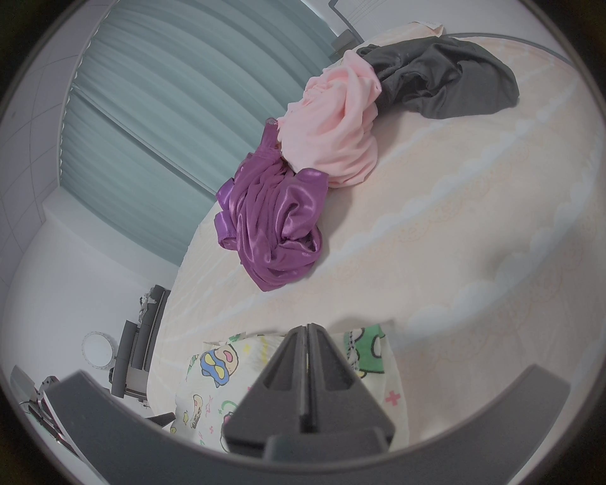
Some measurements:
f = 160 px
Question: Give the depth of the spot at (179, 214) relative to the camera. Roughly is fine. Say it as you would aloud.
Answer: one hundred fifty-eight centimetres

Question: Give the depth of the spot at (394, 374) relative to the camera. Roughly is fine. Say it as you would aloud.
Answer: seven centimetres

Question: Give the depth of the spot at (160, 221) relative to the camera. Roughly is fine. Say it as you would aloud.
Answer: one hundred fifty-nine centimetres

Question: Give the depth of the spot at (386, 255) relative to the camera. Roughly is fine. Say it as you would aloud.
Answer: eleven centimetres

Question: Give the depth of the spot at (195, 253) relative to the camera. Roughly is fine. Say it as you would aloud.
Answer: seventy-three centimetres

Question: Give the depth of the spot at (290, 255) relative to the camera. Roughly is fine. Say it as you would aloud.
Answer: fourteen centimetres

Question: How much distance separates the camera from the spot at (374, 168)? Roughly is fine. Say it as you would aloud.
Answer: sixteen centimetres

Question: How far is the spot at (290, 255) located from the spot at (386, 255)? Roughly is fine. Say it as you would aloud.
Answer: eight centimetres

